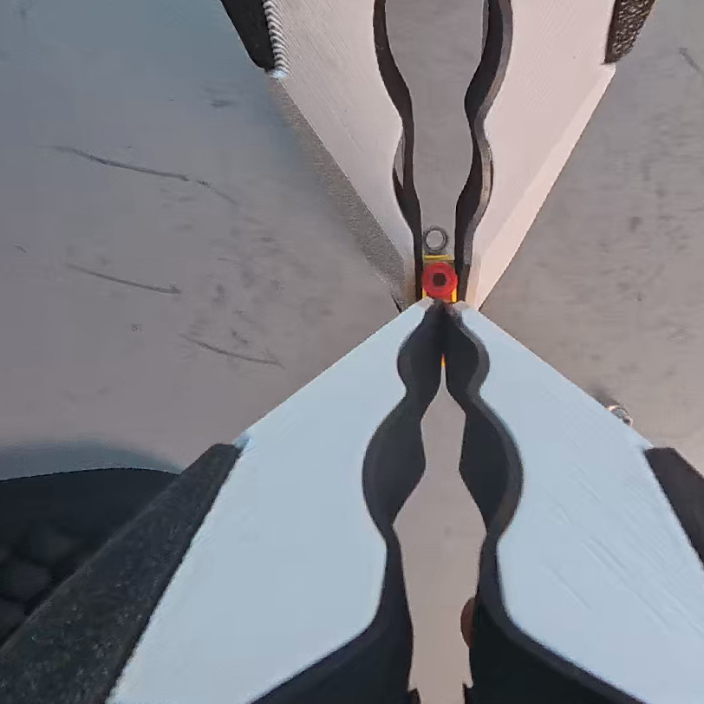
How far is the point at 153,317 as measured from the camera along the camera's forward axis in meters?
0.250

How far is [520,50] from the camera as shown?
0.407 ft

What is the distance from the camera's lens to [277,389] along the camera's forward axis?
252mm

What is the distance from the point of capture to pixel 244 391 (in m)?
0.253

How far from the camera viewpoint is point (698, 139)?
228 mm

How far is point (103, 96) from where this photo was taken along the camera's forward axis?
0.239 meters

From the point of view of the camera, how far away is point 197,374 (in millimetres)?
253
